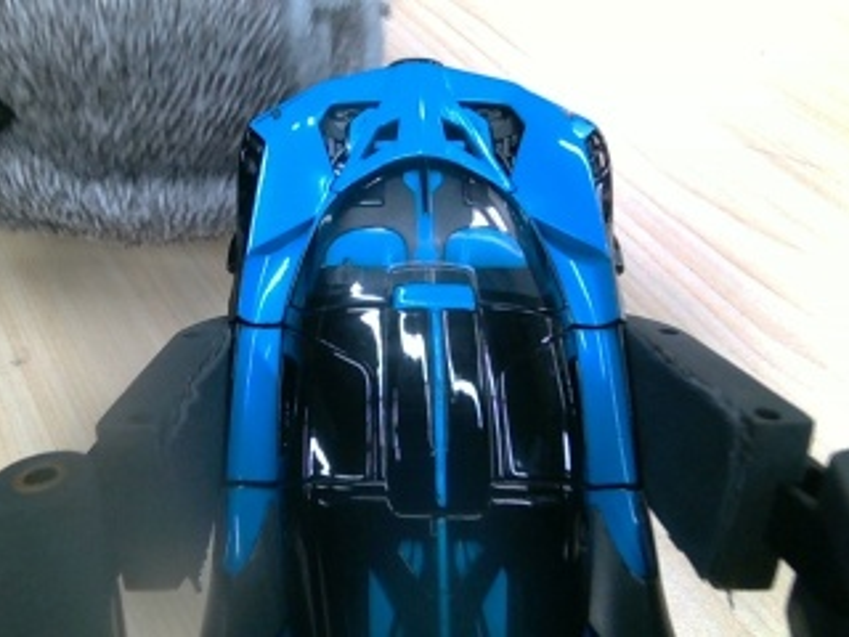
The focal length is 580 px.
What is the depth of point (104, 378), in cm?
17.2
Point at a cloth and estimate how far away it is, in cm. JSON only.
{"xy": [133, 80], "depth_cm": 13.8}
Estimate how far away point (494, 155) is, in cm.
9.1
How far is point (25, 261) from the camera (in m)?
0.19
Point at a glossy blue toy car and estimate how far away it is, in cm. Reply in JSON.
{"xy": [436, 513], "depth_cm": 7.3}
